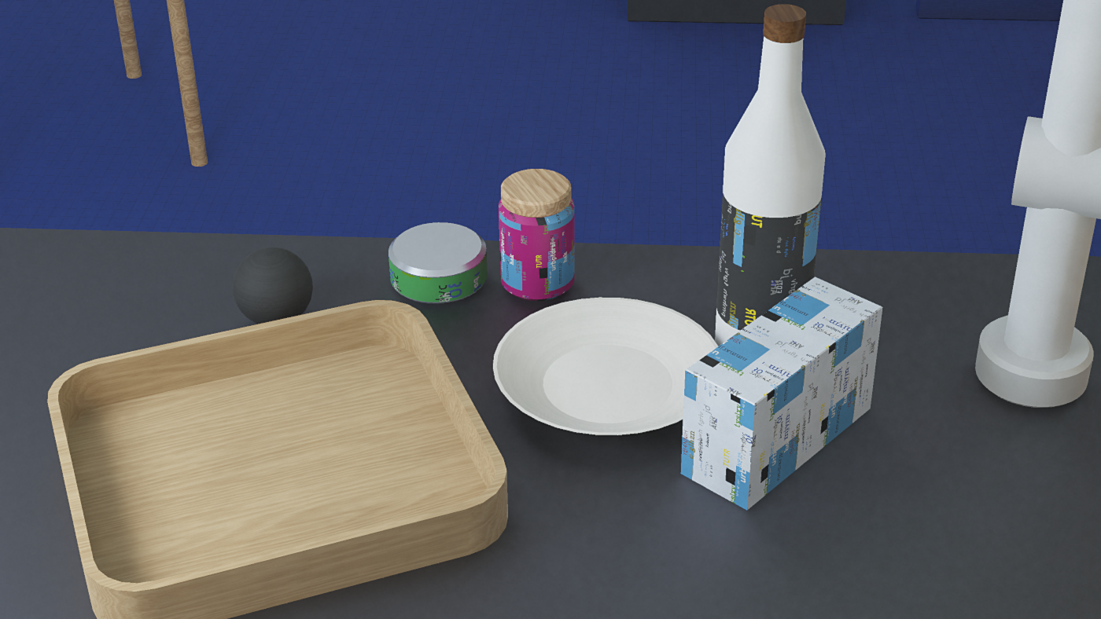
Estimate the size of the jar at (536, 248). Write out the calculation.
Actual size ≈ 11.2 cm
Edges: (535, 169), (538, 300)
Apparent size = √((538 - 535)² + (300 - 169)²) = 131 px
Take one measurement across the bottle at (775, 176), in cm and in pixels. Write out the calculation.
Actual size ≈ 7.4 cm
Edges: (724, 173), (822, 179)
Apparent size = √((822 - 724)² + (179 - 173)²) = 98 px
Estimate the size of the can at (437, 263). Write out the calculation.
Actual size ≈ 8.3 cm
Edges: (389, 265), (486, 261)
Apparent size = √((486 - 389)² + (265 - 261)²) = 97 px
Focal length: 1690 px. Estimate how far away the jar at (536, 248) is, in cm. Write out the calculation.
Distance from the camera = focal length × actual size / apparent size = 1690 × 11.2 / 131 = 144.5 cm
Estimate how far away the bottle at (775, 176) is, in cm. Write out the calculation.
Distance from the camera = focal length × actual size / apparent size = 1690 × 7.4 / 98 = 127.6 cm
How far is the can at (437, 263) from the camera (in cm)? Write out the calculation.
Distance from the camera = focal length × actual size / apparent size = 1690 × 8.3 / 97 = 144.6 cm
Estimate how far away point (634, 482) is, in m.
1.261
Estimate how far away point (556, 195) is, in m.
1.408
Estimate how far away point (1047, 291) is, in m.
1.284
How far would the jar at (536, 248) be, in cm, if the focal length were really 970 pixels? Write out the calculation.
Distance from the camera = focal length × actual size / apparent size = 970 × 11.2 / 131 = 82.9 cm
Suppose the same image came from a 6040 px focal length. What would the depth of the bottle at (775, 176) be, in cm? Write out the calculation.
Distance from the camera = focal length × actual size / apparent size = 6040 × 7.4 / 98 = 456.1 cm
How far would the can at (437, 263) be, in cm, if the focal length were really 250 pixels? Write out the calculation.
Distance from the camera = focal length × actual size / apparent size = 250 × 8.3 / 97 = 21.4 cm
